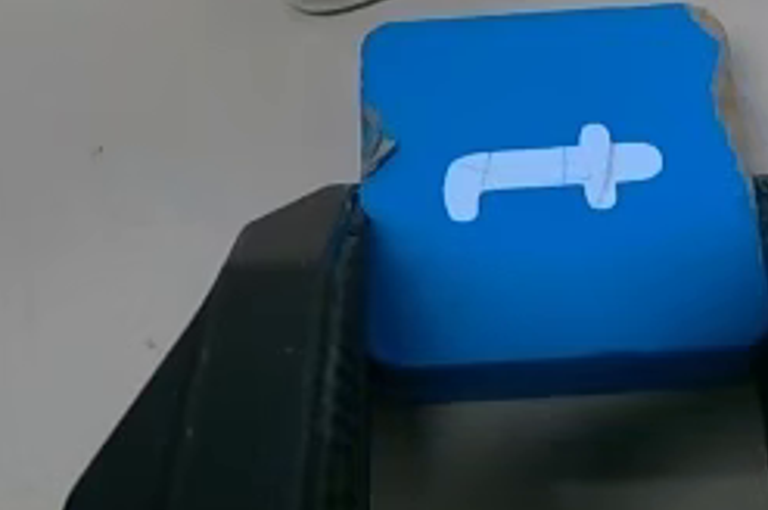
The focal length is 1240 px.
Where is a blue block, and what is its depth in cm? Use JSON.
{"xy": [564, 237], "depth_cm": 9.1}
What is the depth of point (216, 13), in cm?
12.1
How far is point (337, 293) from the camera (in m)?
0.077
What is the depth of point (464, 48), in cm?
10.3
